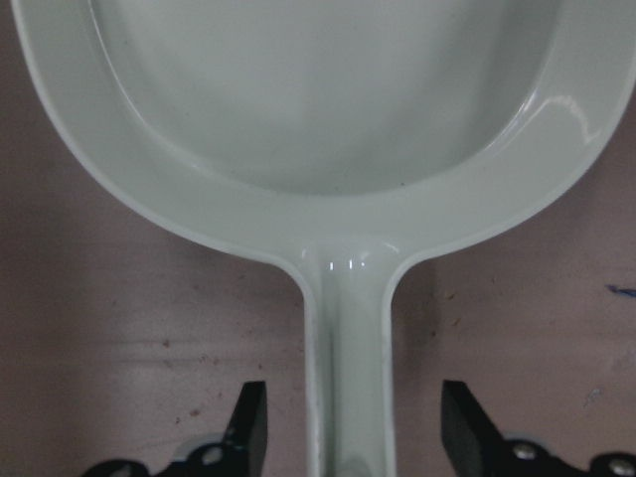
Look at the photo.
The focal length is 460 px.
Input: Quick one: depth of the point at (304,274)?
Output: 155 millimetres
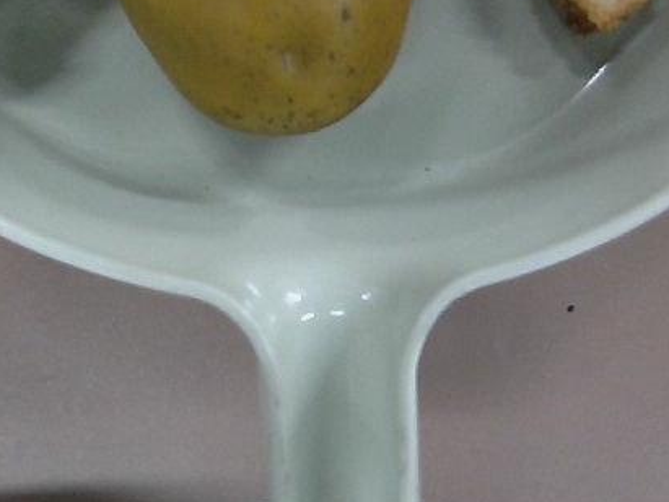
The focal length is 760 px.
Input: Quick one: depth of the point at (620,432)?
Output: 233 millimetres
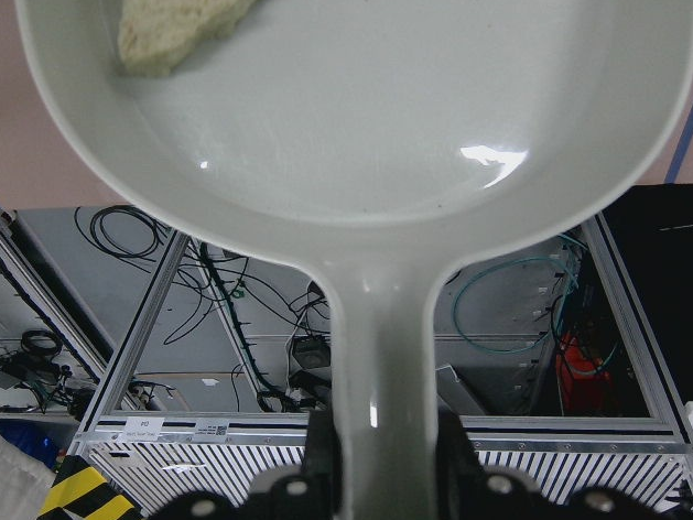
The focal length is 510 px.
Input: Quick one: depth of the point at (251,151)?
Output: 207 millimetres
